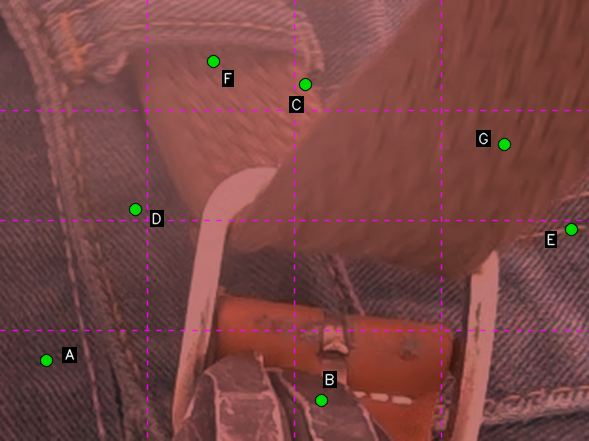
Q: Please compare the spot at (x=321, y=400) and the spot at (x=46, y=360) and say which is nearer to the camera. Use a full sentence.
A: For the spot at (x=321, y=400) versus the spot at (x=46, y=360), closer to the camera is the spot at (x=321, y=400).
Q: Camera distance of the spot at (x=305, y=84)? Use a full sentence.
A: In camera coordinates, the spot at (x=305, y=84) has a depth of 0.128 meters.
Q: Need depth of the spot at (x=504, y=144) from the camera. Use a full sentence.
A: By my estimate, the spot at (x=504, y=144) is 0.087 meters from the camera.
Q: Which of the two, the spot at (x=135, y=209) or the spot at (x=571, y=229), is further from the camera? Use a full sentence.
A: Of the spot at (x=135, y=209) and the spot at (x=571, y=229), the more distant from the viewpoint is the spot at (x=571, y=229).
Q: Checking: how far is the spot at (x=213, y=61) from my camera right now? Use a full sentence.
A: In this image, the depth of the spot at (x=213, y=61) is roughly 0.124 meters.
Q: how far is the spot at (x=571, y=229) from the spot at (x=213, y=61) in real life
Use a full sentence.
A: A straight line from the spot at (x=213, y=61) to the spot at (x=571, y=229) would be 0.072 meters long.
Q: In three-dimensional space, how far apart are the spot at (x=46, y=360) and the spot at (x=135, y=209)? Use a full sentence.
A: As the crow flies, the spot at (x=46, y=360) to the spot at (x=135, y=209) is 0.028 meters.
